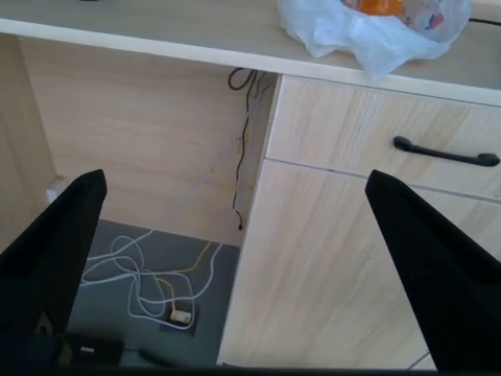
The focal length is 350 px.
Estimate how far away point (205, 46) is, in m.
0.43
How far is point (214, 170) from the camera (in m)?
1.19
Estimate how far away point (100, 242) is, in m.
1.41
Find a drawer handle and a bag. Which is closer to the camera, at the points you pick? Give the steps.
Drawer handle: at (486, 160), depth: about 45.4 cm
Bag: at (386, 40), depth: about 39.0 cm
Compare the depths: 39.0 < 45.4
Closer: bag
